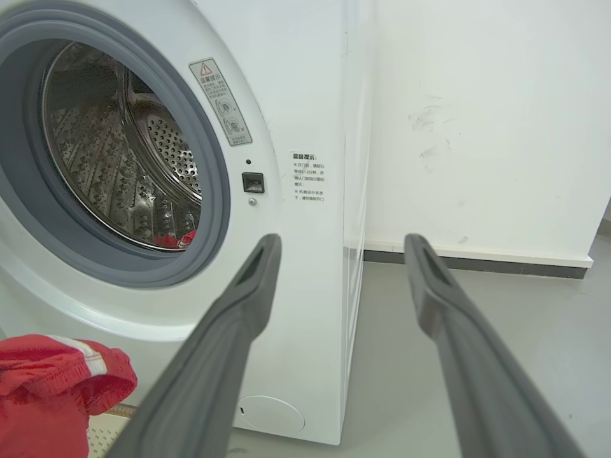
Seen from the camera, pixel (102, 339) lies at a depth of 51.2 centimetres.
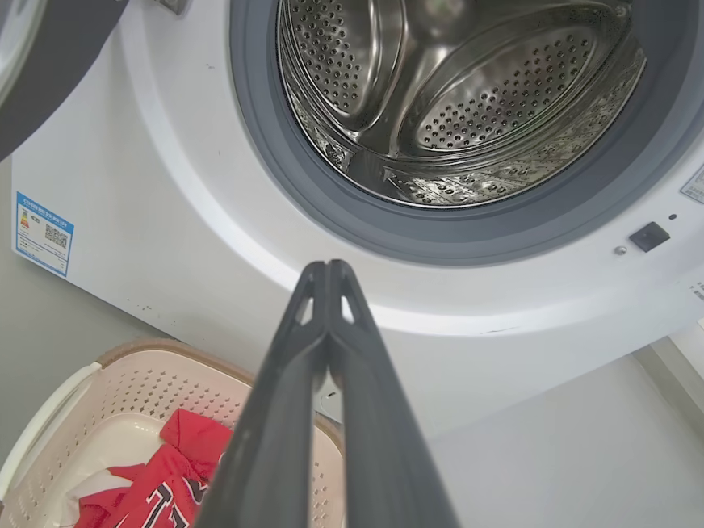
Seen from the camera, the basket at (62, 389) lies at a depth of 29.9 centimetres.
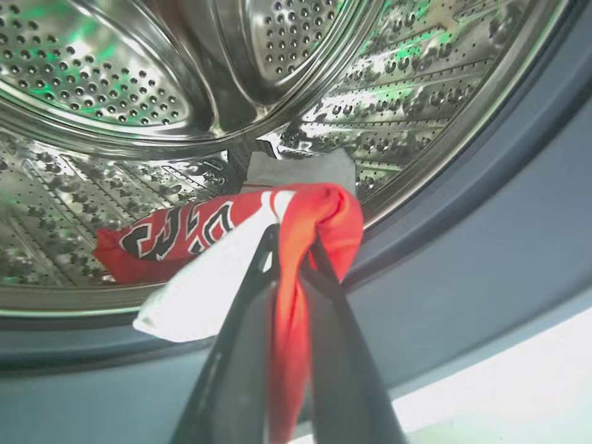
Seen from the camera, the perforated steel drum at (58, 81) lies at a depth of 33.4 centimetres.
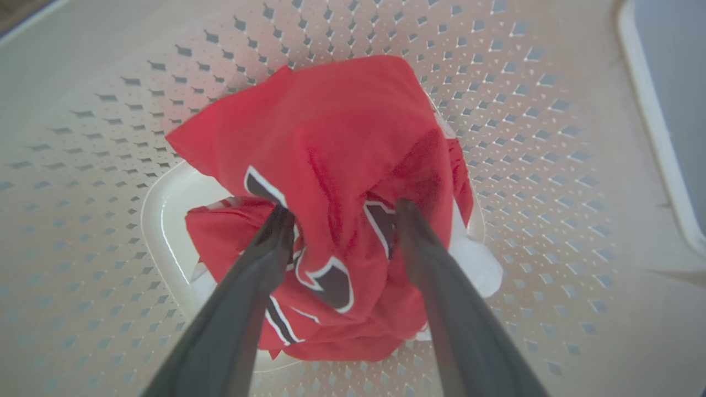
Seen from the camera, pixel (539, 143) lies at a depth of 13.6 centimetres.
